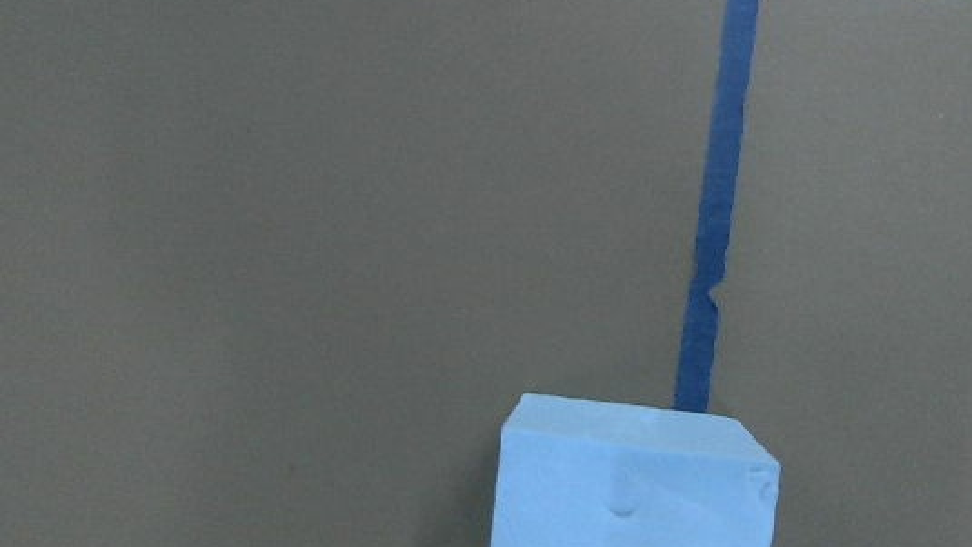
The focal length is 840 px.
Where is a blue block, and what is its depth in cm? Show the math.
Pixel: (624, 498)
Endpoints: (497, 494), (772, 521)
Apparent span = sqrt((772 - 497)^2 + (521 - 494)^2) = 276 px
Real span: about 5.7 cm
Depth = focal length * real span / apparent span = 840 * 5.7 / 276 = 17.3 cm
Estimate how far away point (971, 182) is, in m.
0.24
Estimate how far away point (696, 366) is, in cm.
23.8
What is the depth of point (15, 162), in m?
0.25
